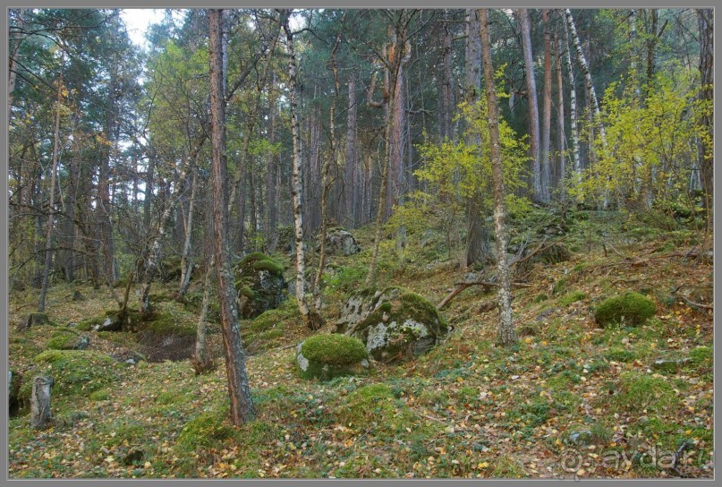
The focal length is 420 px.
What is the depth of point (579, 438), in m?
4.229
